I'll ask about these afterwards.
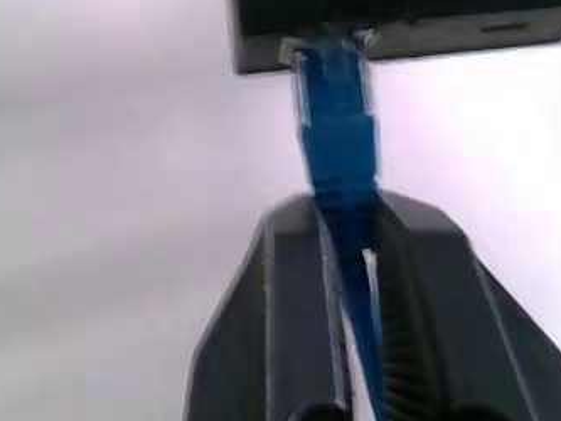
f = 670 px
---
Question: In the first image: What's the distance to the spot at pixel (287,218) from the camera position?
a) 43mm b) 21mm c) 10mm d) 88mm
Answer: d) 88mm

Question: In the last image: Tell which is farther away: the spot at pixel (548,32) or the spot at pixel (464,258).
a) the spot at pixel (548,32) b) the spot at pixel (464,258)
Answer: a) the spot at pixel (548,32)

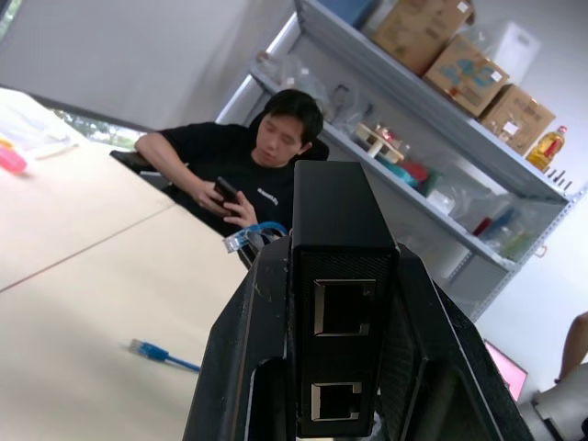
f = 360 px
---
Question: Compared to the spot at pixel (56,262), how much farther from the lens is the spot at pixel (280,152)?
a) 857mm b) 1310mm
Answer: a) 857mm

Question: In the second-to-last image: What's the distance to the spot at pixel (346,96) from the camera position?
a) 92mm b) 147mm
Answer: a) 92mm

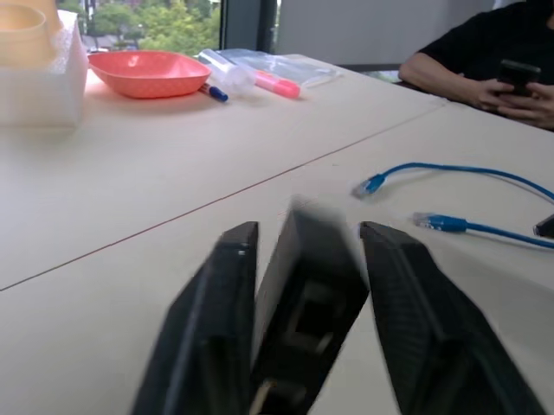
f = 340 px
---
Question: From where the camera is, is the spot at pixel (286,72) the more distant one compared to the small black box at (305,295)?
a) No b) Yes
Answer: b) Yes

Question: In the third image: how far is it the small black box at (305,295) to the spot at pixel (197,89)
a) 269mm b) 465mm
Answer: b) 465mm

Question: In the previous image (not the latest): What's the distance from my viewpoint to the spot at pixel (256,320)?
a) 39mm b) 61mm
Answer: b) 61mm

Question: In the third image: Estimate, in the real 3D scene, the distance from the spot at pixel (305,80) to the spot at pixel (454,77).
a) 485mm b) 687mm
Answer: a) 485mm

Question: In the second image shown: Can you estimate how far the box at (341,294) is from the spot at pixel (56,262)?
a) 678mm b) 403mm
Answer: b) 403mm

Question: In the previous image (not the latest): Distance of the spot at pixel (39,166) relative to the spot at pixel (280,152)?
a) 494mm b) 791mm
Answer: b) 791mm

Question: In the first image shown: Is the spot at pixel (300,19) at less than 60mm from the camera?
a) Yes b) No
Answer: b) No

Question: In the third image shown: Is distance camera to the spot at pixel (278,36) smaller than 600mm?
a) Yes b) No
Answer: b) No

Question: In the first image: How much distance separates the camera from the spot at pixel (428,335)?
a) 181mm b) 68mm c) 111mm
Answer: b) 68mm

